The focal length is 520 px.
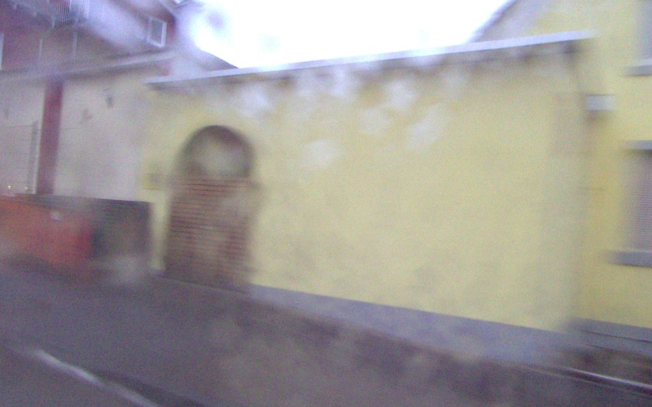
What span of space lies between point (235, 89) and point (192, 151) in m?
1.53

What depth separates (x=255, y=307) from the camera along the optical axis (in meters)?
7.89

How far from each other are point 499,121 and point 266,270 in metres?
4.15

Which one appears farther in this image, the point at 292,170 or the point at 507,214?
the point at 292,170

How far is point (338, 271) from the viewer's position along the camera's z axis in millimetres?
7494

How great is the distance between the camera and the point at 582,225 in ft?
22.8

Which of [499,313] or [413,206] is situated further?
[413,206]

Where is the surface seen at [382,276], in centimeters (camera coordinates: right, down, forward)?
(79, 98, 710)

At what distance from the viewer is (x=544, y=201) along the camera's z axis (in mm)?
5993

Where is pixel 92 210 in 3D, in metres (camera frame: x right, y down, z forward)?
(-4.51, 0.15, 10.47)

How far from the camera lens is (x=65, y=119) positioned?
12.7m

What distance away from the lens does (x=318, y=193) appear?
780 cm

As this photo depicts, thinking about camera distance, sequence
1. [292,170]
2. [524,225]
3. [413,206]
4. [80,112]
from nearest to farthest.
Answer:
[524,225], [413,206], [292,170], [80,112]

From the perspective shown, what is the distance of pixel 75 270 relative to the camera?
867 centimetres

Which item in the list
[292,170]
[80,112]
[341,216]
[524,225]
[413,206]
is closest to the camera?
[524,225]

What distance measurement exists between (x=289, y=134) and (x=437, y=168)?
2546 millimetres

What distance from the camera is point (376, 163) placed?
731 centimetres

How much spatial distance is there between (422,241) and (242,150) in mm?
6137

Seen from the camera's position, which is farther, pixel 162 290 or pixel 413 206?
pixel 162 290

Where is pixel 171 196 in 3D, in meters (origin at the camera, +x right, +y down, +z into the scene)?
(-2.73, -0.10, 9.50)

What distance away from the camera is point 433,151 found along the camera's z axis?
270 inches

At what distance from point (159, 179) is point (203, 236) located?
156 cm

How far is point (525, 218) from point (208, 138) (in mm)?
7072
